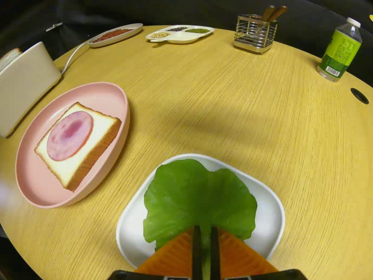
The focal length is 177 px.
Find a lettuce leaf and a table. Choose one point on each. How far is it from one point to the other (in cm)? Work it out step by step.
Lettuce leaf: at (195, 198), depth ≈ 15.5 cm
Table: at (235, 123), depth ≈ 22.4 cm
Gap across the image ≈ 10.6 cm
Depth gap = 22.4 - 15.5 = 6.9 cm
Total distance = √(gap across the image² + depth gap²) = √(10.6² + 6.9²) = 12.6 cm
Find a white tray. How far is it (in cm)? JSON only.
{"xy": [271, 214], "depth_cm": 16.5}
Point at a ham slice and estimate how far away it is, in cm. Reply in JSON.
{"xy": [71, 134], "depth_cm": 18.2}
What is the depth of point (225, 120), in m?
0.226
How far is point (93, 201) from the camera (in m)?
0.177
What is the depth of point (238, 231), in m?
0.144
